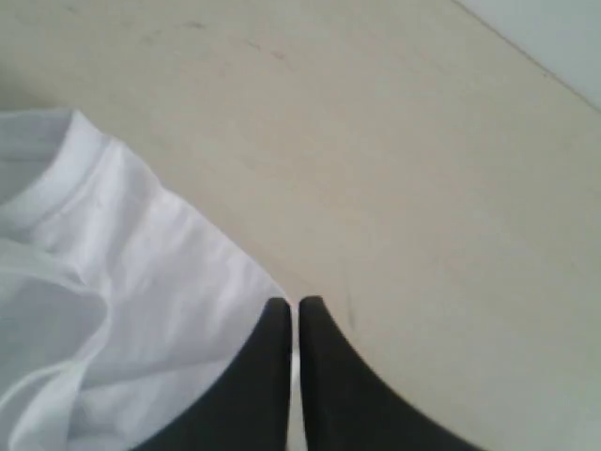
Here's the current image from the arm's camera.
How much more distant than the spot at pixel 34,335 is the spot at pixel 273,266? (Unit: centimetres)

I'd say 5.6 cm.

Which has the larger distance to the camera, the spot at pixel 196,282 or the spot at pixel 432,424?

That would be the spot at pixel 196,282.

Between the spot at pixel 505,380 and the spot at pixel 514,185, how far is it? (Unit: centimetres)

About 12.1 cm, straight-line.

What's the camera depth reading for the spot at pixel 514,185? (Unit: centimetres)

The depth is 30.0 cm.

what depth is the spot at pixel 505,380 at
(Unit: centimetres)

The camera is 28.3 cm from the spot at pixel 505,380.

Checking: how far is the spot at pixel 224,63 from my camera right now? (Unit: centimetres)

Around 25.3 cm.

